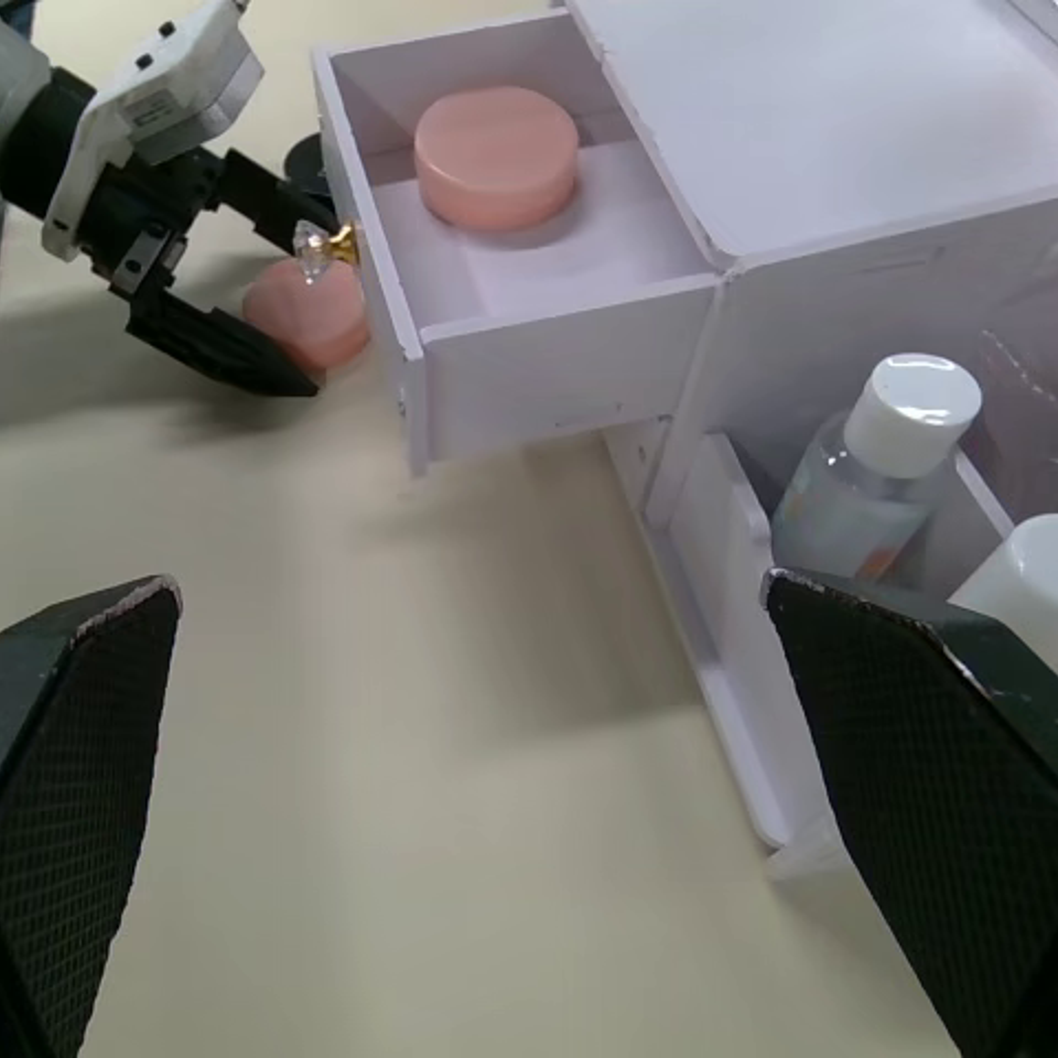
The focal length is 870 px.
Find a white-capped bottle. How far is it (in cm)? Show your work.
Position in the image: (869, 479)
Opposite edges: (817, 439), (937, 499)
Span in the image = √((937 − 817)² + (499 − 439)²) = 134 px
True span ≈ 3.2 cm
Distance from the camera = focal length × true span ÷ span in the image = 870 × 3.2 ÷ 134 = 20.8 cm
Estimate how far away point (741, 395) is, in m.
0.23
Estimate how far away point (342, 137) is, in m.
0.26
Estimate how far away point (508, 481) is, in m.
0.32
